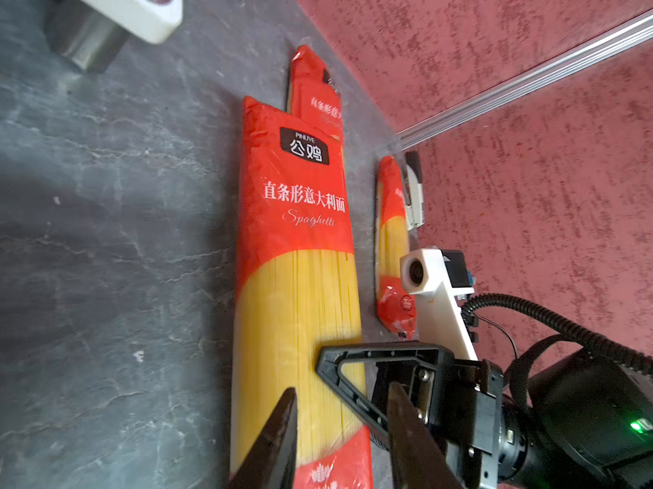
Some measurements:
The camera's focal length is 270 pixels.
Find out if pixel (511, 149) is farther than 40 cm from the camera yes
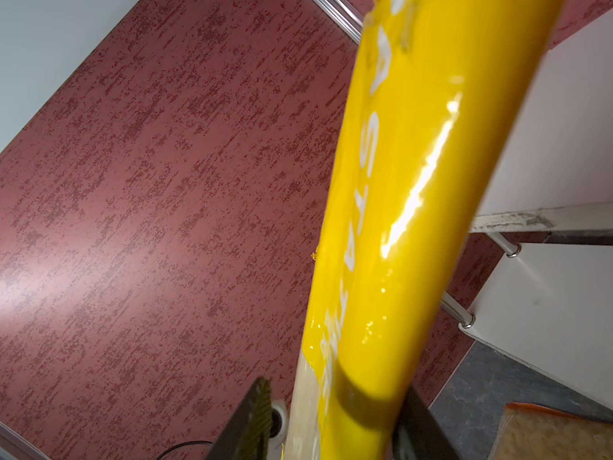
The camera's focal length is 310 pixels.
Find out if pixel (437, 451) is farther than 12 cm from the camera no
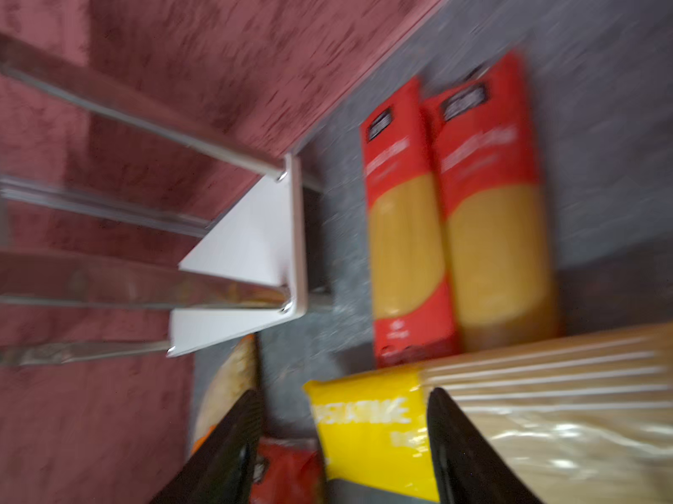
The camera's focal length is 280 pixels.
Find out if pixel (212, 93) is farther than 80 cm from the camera no
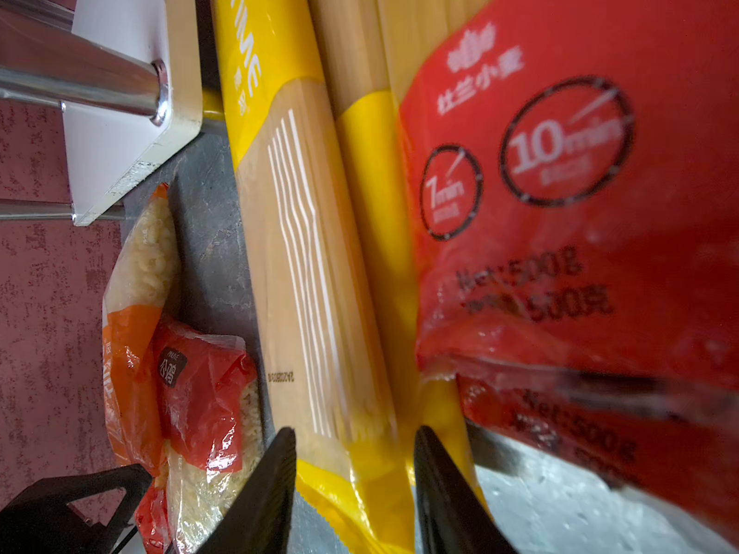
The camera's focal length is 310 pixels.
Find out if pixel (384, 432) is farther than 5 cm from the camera yes
